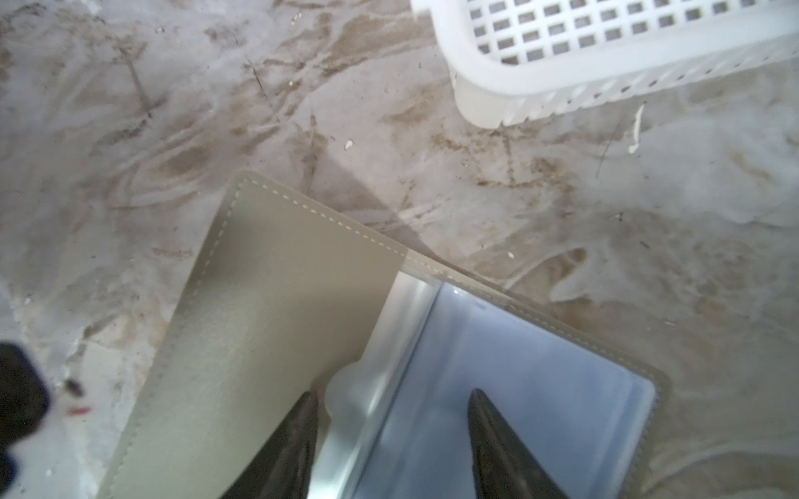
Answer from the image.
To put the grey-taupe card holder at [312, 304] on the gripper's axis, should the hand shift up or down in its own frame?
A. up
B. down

A

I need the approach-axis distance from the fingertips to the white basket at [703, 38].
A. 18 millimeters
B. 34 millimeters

A

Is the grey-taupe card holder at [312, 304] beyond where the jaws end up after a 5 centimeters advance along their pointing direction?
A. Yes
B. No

B

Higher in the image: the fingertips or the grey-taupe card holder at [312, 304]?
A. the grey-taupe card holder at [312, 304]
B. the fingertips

A

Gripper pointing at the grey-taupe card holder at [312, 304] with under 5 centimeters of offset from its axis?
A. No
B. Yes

B

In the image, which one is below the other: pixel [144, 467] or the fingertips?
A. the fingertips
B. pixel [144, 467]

B

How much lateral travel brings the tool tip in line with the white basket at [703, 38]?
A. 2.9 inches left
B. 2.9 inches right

B

